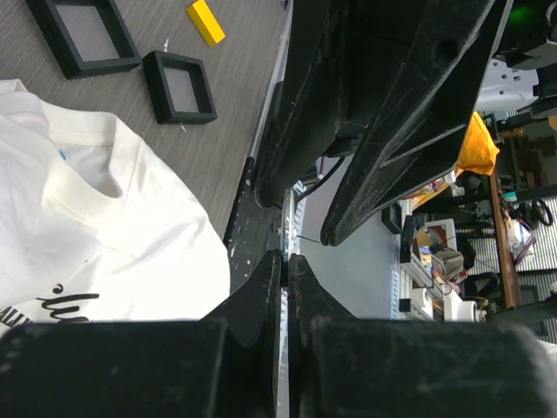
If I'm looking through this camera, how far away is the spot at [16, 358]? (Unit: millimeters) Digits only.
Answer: 32
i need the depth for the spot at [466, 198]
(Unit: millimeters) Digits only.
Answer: 3559
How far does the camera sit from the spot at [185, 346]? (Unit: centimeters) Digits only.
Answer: 3.2
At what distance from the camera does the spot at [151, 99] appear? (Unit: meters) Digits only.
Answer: 0.386
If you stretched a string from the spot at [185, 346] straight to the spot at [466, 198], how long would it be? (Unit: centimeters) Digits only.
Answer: 397.2
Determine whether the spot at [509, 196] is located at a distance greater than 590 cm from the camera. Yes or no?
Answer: no
